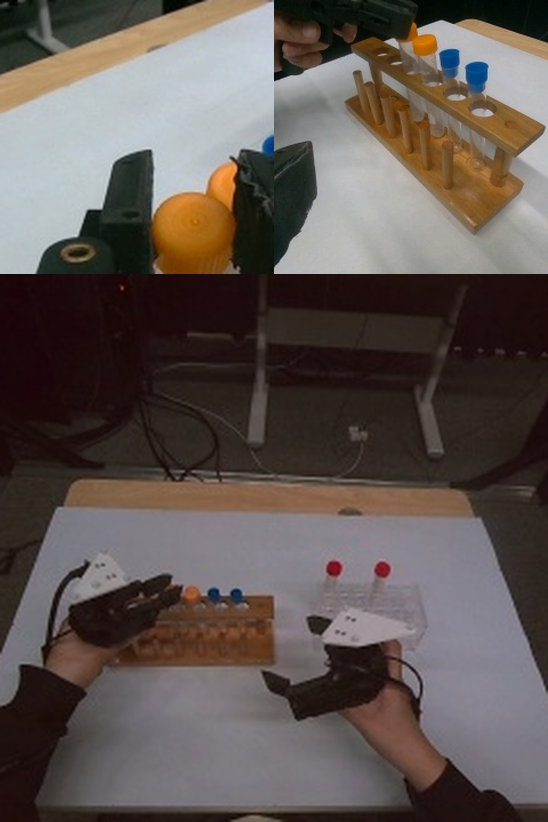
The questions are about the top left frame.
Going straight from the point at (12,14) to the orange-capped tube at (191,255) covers 229.8 cm.
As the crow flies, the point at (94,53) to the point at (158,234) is 45.0 cm.
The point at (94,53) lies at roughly 51.4 cm from the camera.
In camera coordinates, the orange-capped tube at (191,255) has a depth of 8.1 cm.
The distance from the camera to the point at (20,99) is 43.0 cm.
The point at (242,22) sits 53.8 cm from the camera.
